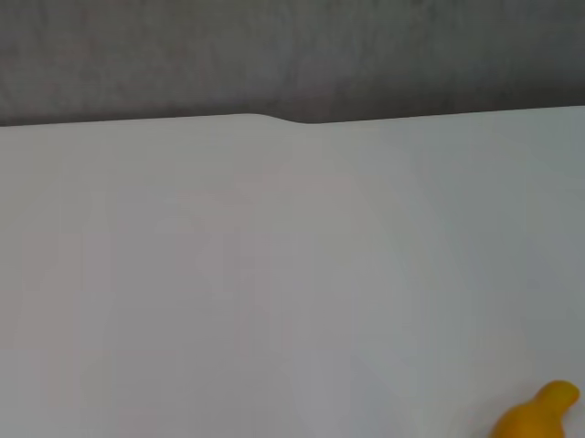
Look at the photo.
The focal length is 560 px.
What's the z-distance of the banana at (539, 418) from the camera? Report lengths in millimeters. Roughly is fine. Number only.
307
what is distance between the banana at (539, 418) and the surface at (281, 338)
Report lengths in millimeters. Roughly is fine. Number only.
151
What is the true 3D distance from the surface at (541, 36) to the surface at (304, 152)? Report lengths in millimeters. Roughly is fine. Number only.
257
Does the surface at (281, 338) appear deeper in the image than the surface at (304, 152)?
No
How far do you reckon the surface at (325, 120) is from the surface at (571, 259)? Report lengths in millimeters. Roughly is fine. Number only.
243
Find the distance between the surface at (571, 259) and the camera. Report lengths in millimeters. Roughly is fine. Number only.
407
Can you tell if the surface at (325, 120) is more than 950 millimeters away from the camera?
No
